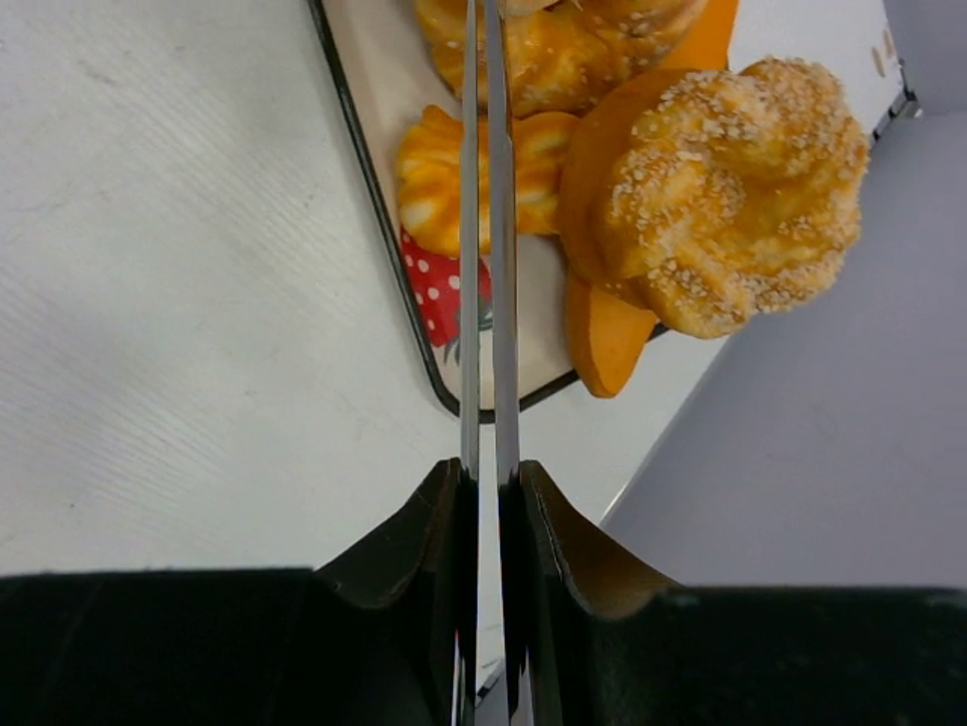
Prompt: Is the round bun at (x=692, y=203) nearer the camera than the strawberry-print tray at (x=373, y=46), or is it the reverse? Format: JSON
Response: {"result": "round bun"}

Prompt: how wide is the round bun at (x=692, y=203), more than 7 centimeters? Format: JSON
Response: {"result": true}

